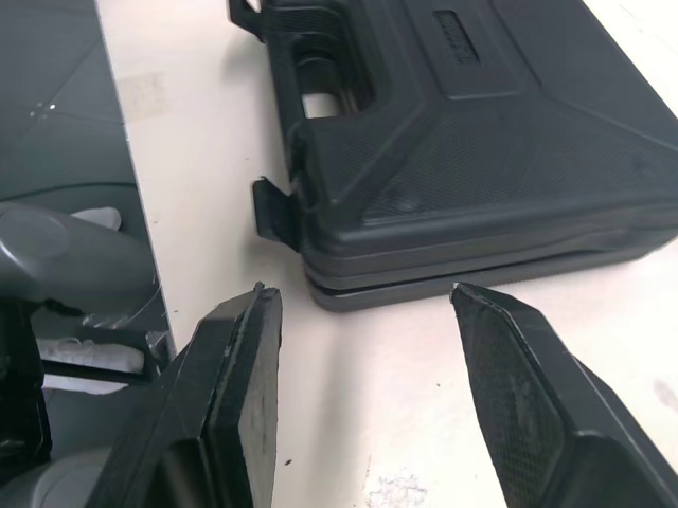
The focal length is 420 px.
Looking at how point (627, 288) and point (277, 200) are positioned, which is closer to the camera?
point (277, 200)

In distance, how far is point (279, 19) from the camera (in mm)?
220

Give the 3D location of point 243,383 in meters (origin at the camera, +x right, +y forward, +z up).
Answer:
(-0.014, 0.060, -0.018)

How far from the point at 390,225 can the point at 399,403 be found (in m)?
0.08

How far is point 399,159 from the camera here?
159 mm

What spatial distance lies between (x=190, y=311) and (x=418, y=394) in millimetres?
109

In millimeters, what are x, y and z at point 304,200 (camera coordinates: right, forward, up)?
(-13, 157, 21)

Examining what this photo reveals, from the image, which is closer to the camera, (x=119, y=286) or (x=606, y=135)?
(x=606, y=135)

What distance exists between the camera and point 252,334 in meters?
0.07

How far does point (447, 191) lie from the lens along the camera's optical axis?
0.15m

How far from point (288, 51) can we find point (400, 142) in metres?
0.10

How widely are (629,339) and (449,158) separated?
12.6cm

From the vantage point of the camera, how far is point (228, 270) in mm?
203

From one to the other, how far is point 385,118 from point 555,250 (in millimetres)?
90

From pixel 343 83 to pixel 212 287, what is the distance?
0.13m

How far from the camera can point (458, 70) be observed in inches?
7.34

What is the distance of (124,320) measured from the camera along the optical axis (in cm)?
44.5

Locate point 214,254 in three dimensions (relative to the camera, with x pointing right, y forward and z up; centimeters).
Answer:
(-6.2, 20.7, 0.1)

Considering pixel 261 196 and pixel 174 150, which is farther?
pixel 174 150

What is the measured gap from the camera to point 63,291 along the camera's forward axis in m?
0.36

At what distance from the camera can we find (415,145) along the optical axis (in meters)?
0.16

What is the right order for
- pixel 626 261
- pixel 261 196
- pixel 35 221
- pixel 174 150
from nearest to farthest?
pixel 261 196 → pixel 626 261 → pixel 174 150 → pixel 35 221

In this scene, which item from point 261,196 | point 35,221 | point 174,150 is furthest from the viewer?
point 35,221
